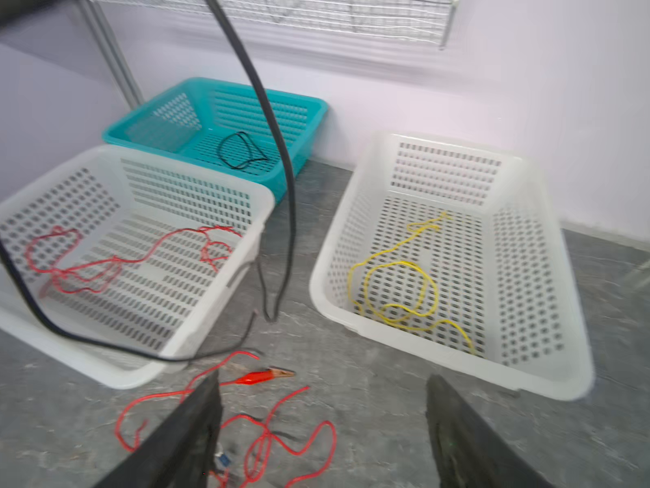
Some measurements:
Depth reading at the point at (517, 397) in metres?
0.324
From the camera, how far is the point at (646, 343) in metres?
0.361
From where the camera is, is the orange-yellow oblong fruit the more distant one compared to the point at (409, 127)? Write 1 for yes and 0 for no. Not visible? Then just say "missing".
missing
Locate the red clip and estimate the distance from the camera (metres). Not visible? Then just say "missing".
(262, 375), 0.327 m
